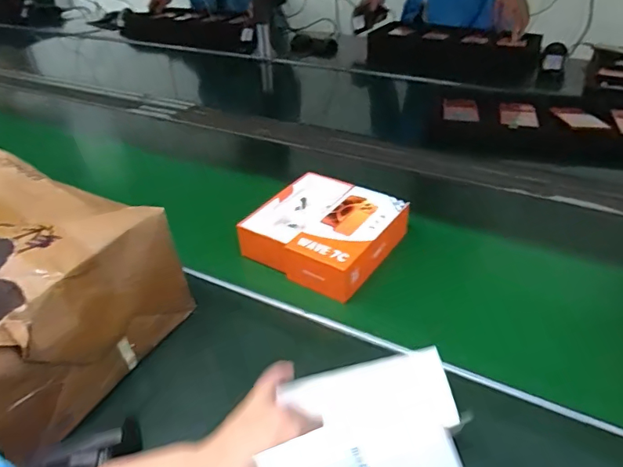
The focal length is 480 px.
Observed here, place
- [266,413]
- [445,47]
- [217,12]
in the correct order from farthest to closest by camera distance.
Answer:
[217,12] > [445,47] > [266,413]

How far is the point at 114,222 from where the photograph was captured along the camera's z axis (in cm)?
48.9

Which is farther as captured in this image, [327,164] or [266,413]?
[327,164]

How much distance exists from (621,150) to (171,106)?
0.992m

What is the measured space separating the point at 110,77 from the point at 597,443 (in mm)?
2269

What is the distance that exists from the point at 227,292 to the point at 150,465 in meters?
0.307

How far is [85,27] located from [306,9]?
0.901 metres

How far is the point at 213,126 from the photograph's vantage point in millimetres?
1080

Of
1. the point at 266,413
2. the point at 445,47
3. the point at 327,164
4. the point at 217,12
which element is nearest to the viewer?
the point at 266,413

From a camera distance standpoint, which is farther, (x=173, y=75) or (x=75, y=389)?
(x=173, y=75)

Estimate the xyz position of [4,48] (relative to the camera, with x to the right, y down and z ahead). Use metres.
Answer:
(-1.378, -0.829, 2.172)

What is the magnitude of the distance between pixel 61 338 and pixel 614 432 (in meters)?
0.523

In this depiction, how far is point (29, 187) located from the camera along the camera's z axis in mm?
548

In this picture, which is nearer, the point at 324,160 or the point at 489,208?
the point at 489,208

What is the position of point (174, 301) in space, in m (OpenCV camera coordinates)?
(-0.162, 0.080, 0.568)

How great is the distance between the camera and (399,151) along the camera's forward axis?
0.933m

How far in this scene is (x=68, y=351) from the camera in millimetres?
453

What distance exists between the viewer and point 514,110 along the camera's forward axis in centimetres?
101.0

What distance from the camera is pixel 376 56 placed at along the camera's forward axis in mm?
1558

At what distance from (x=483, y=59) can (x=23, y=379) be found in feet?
4.670

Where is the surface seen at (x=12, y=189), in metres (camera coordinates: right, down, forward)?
(-0.335, -0.050, 0.542)

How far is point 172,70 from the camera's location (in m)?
2.158

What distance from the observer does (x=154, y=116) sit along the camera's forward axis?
115.8 cm
